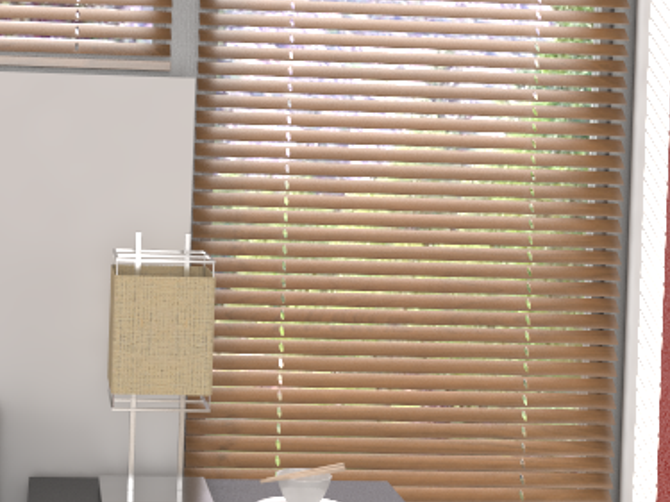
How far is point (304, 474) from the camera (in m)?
2.806
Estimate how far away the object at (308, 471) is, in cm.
283.1
